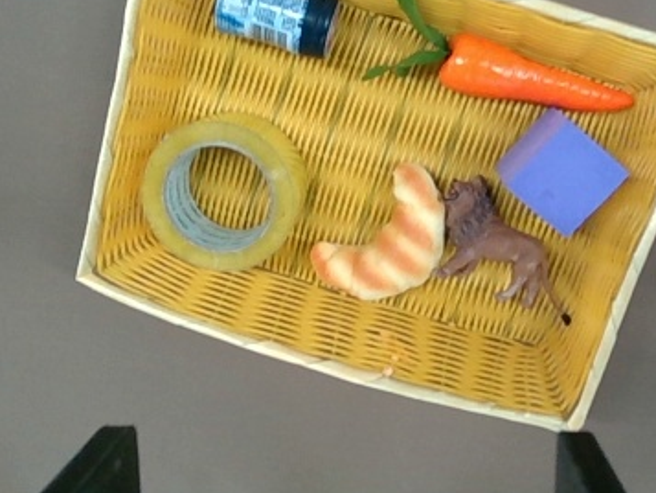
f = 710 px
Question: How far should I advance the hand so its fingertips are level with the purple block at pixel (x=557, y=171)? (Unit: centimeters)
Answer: Roughly 32 cm.

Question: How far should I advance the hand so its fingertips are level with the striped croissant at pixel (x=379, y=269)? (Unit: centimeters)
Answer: Roughly 37 cm.

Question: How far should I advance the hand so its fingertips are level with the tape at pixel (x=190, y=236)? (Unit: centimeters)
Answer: Roughly 36 cm.

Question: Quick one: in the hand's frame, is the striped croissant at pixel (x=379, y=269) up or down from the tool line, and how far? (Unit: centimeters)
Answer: You'd move 4 cm down.

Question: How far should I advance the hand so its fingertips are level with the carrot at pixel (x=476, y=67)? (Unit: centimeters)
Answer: Roughly 34 cm.

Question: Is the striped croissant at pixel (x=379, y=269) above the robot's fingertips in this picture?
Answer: Yes.

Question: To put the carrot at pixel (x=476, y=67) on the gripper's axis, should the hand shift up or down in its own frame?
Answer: To aim directly at the carrot at pixel (x=476, y=67), the end effector must shift, in its own frame, up.

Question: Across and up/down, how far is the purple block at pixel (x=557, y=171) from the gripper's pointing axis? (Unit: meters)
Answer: It's 0.12 m right and 0.03 m up in the gripper's frame.

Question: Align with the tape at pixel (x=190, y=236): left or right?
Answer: From what I can see, left.

